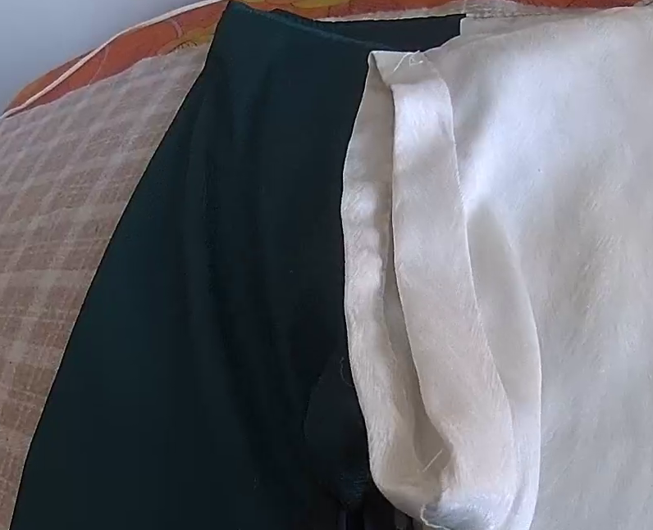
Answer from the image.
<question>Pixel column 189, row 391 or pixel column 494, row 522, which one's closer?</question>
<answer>Pixel column 494, row 522</answer>
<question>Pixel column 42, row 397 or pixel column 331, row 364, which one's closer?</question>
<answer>Pixel column 331, row 364</answer>
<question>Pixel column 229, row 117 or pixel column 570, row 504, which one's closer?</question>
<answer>Pixel column 570, row 504</answer>
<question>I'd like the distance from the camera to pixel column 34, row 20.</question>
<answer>20.7 in</answer>
